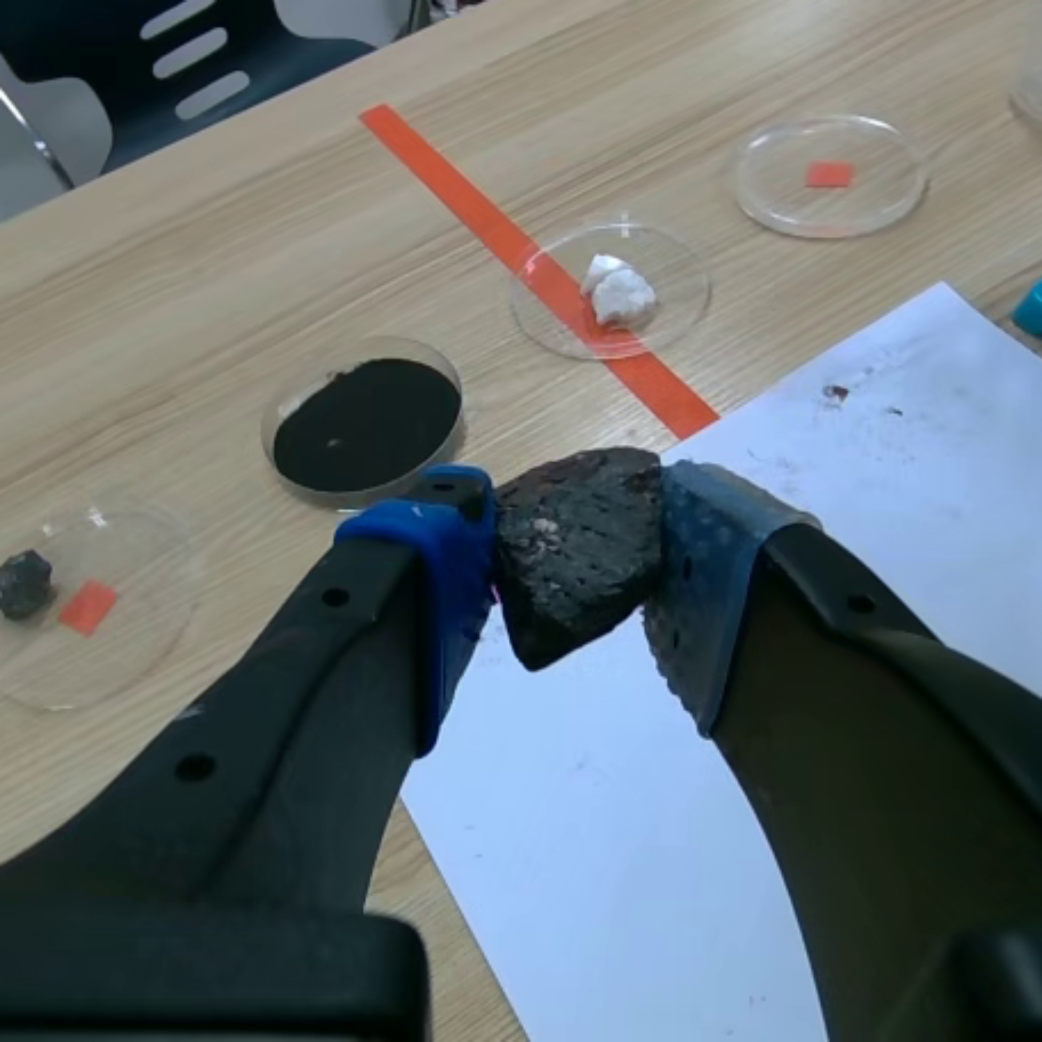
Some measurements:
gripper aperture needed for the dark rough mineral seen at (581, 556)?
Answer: Approximately 1.0 in
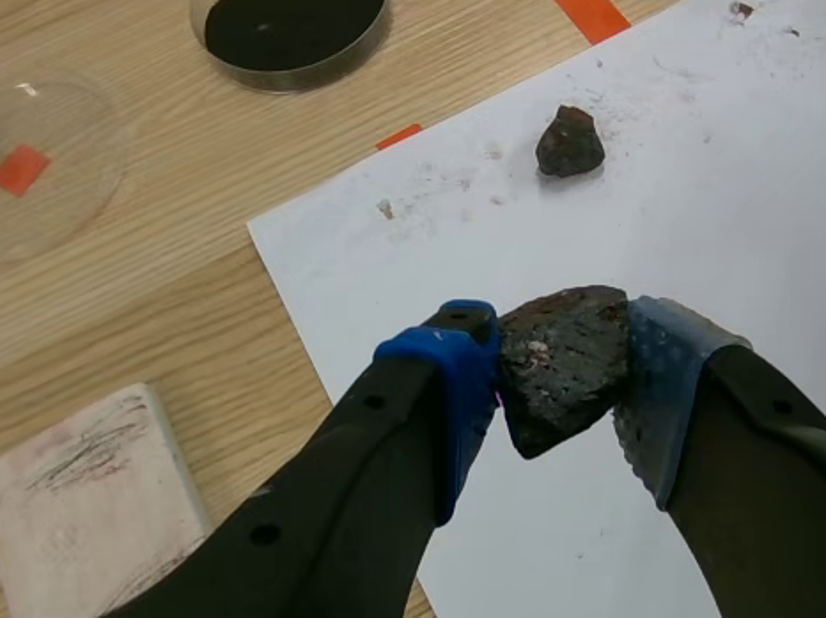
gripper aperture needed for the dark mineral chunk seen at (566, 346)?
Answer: Approximately 0.9 in
